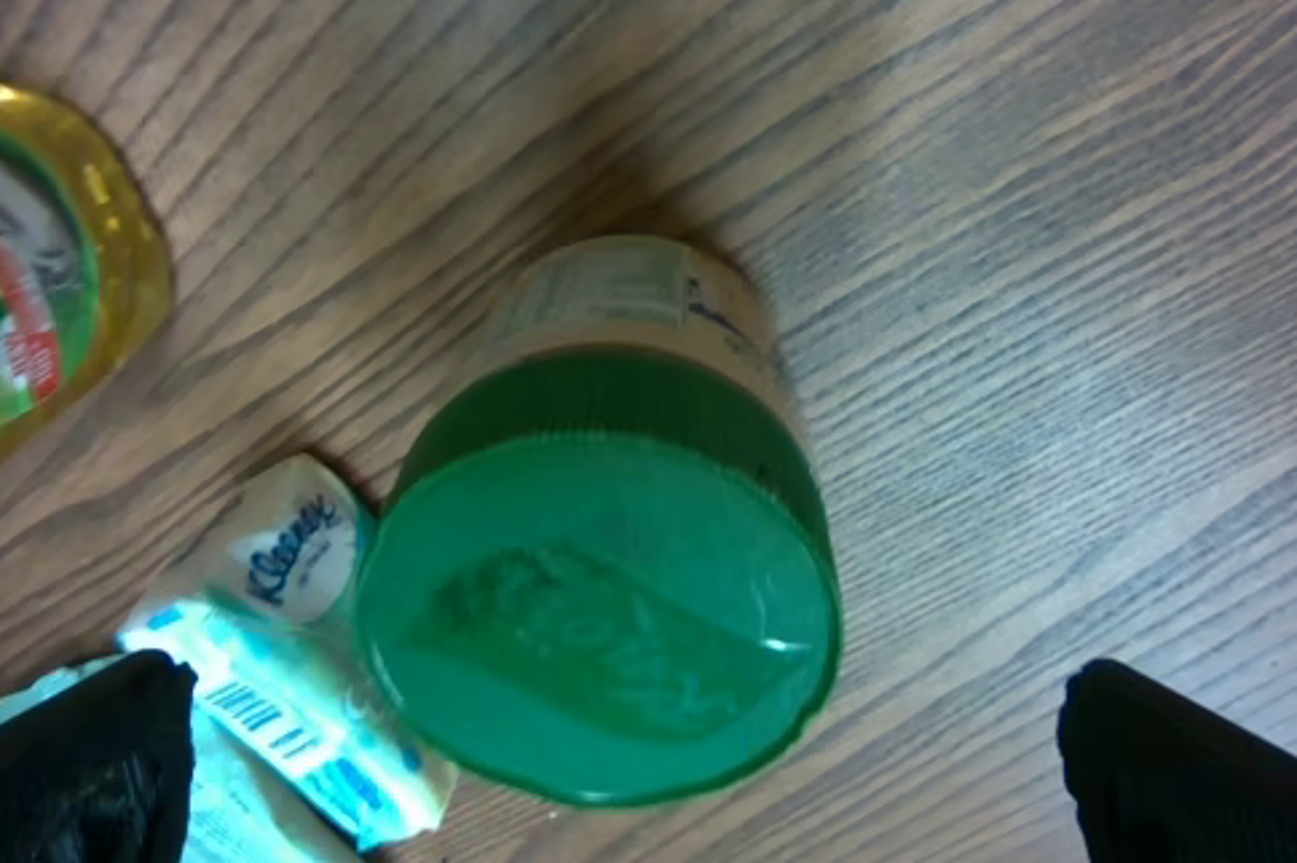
Which way does the green ribbed lid @ <598, 604> slide in the picture if it's pulled toward the barcode label @ <261, 719>, left or right? left
Two claims: the barcode label @ <261, 719> is to the left of the green ribbed lid @ <598, 604>, or the barcode label @ <261, 719> is to the right of the green ribbed lid @ <598, 604>, from the camera's view. Which direction appears in the true claim: left or right? left
Under the convention that brightness falls off with distance from the lens in a depth image, which object shows up more dimly, the green ribbed lid @ <598, 604> or the barcode label @ <261, 719>? the barcode label
In a depth visualization where nearer surfaces are drawn brighter, which would appear darker, the green ribbed lid @ <598, 604> or the barcode label @ <261, 719>? the barcode label
